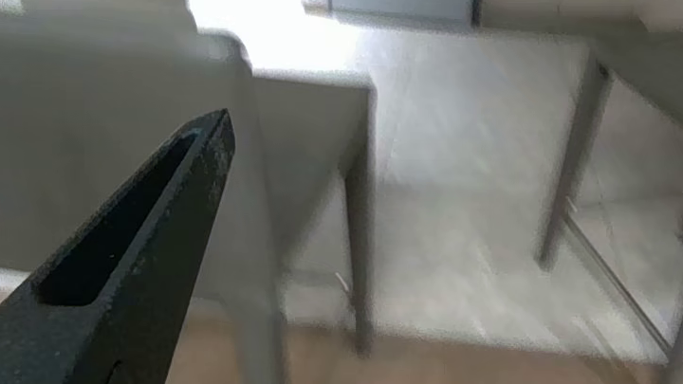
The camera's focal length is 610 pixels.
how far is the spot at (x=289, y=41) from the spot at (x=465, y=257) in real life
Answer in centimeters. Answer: 133.7 cm
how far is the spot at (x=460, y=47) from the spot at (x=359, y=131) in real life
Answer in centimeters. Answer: 168.8 cm
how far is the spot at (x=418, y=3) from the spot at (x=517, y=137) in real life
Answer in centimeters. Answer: 96.4 cm
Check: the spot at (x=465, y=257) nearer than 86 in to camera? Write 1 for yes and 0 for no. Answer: 1
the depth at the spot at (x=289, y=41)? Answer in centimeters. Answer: 239.0 cm
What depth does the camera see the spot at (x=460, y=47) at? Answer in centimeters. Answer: 234.8 cm
